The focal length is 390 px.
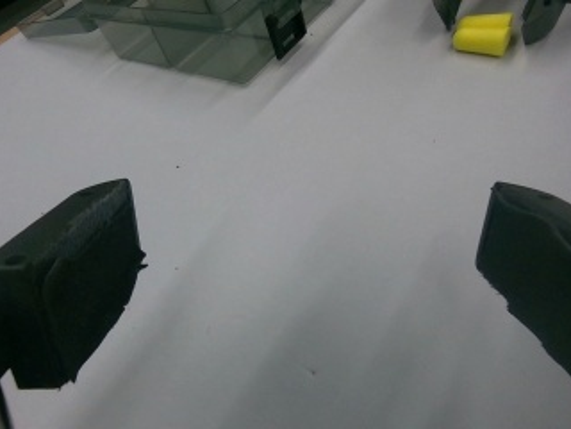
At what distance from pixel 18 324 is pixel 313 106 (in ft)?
0.534

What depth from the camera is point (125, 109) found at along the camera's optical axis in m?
0.237

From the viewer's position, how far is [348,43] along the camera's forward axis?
22.5cm

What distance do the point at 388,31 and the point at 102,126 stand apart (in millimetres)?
177

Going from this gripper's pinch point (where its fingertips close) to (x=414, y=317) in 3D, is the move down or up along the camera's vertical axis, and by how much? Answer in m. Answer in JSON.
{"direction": "down", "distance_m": 0.030}

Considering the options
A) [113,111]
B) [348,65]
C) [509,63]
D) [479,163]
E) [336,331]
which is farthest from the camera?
[113,111]

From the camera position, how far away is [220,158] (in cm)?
18.8

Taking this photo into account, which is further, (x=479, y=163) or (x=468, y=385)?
(x=479, y=163)

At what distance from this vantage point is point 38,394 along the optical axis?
5.07 inches

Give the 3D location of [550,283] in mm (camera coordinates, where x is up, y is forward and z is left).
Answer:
(-13, 72, -49)

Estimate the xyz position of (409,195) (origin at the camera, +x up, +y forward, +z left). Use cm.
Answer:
(0.7, 15.0, -4.8)

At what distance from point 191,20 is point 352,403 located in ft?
0.615

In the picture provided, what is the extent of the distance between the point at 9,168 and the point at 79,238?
20.1 cm

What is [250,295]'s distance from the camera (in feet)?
0.453

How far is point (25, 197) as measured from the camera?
20.4 centimetres

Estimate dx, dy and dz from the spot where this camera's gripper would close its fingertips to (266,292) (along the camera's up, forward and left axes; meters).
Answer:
(-0.026, 0.026, 0.015)

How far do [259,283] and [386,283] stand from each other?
0.146 feet

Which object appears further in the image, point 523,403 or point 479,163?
point 479,163

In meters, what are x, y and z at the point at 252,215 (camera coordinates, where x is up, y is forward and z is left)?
(0.000, 0.161, 0.014)

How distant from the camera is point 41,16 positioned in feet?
1.156

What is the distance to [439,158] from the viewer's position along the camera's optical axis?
0.158 meters

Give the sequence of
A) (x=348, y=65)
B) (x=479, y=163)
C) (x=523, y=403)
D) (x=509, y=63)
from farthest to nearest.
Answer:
(x=348, y=65), (x=509, y=63), (x=479, y=163), (x=523, y=403)

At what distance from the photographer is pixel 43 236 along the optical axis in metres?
0.068

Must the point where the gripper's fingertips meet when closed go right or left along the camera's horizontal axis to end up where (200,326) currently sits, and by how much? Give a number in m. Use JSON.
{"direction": "left", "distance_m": 0.038}

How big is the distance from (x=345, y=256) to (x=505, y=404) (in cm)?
6.3

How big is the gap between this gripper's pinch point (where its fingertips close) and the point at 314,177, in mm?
58

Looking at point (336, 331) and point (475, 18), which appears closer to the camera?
point (336, 331)
